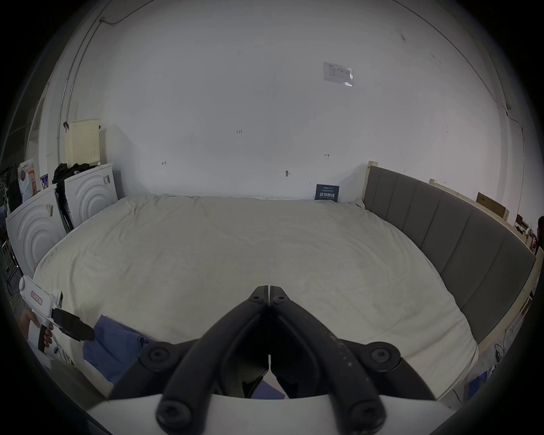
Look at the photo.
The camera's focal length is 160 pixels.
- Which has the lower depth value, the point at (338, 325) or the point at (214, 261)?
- the point at (338, 325)
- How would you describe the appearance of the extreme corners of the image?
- Dark, with heavy vignetting
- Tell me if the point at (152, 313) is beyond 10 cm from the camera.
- yes
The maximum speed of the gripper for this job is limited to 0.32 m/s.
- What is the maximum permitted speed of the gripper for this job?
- 0.32 m/s
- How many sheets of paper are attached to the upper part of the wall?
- There is one sheet of paper attached to the upper part of the wall.
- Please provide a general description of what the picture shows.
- A wide-angle view shows a black gripper in front of a large surface covered with a pale cloth, with a white wall behind it, a grey padded panel on the right and white cabinet-like objects on the left.
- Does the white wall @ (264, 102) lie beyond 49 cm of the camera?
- yes
